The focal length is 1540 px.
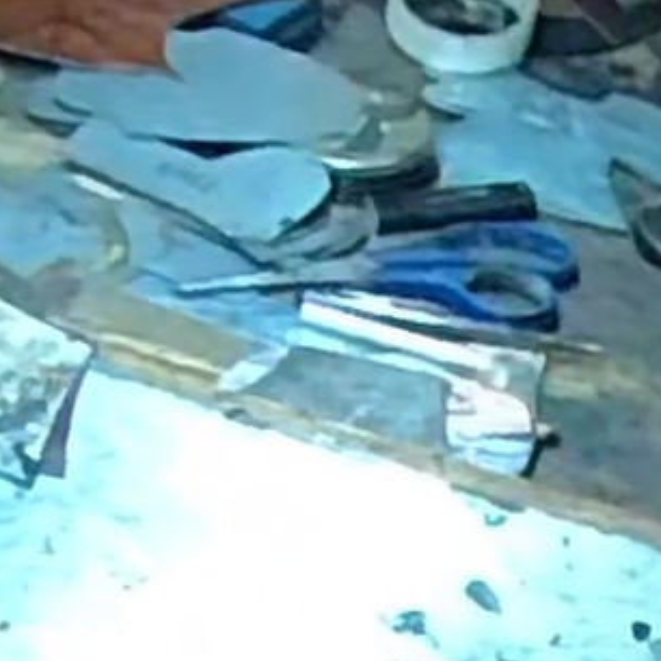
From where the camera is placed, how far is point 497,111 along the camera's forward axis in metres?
0.852

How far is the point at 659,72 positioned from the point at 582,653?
0.503 meters

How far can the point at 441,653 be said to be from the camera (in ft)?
1.639

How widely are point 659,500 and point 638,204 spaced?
208 mm

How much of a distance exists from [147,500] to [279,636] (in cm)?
7.7

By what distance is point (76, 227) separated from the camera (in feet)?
2.340

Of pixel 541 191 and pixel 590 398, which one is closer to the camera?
pixel 590 398

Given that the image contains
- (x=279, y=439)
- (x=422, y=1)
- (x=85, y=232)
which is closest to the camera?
(x=279, y=439)

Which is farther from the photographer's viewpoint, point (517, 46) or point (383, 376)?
point (517, 46)

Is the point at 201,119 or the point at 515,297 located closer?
the point at 515,297

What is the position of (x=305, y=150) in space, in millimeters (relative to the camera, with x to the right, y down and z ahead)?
(-12, -86, 748)

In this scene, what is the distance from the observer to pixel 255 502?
21.68 inches

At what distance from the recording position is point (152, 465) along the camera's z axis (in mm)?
561

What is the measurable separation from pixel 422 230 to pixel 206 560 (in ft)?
0.804

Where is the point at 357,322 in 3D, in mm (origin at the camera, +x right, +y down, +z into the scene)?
(12, -3, 667)

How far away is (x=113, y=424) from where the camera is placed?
0.574 metres

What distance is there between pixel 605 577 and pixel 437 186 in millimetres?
272

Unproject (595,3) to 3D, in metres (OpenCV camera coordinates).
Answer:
(0.161, -0.199, 0.953)

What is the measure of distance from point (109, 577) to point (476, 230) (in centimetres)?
28.0

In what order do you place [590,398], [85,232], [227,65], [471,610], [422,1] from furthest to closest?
[422,1] > [227,65] > [85,232] > [590,398] > [471,610]

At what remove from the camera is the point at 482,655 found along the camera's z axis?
498 millimetres

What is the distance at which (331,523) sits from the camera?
54.3 cm

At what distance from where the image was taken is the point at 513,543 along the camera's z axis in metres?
0.533
